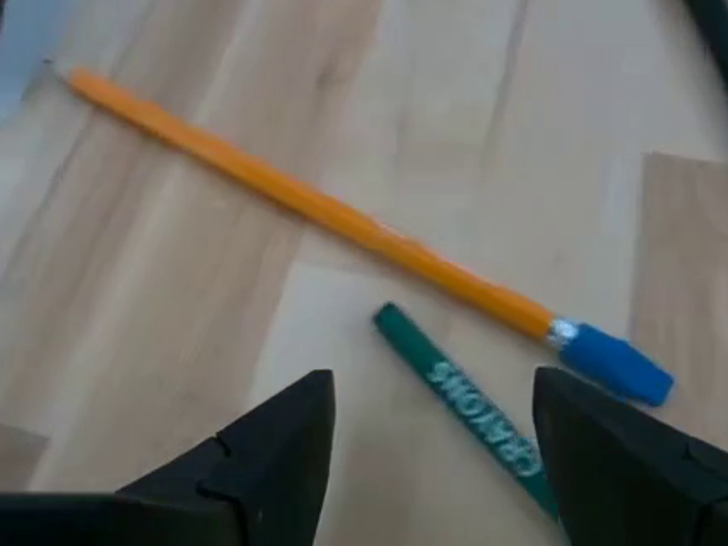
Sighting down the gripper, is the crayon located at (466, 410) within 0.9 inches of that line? yes
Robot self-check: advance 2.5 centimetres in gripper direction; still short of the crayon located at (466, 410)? no
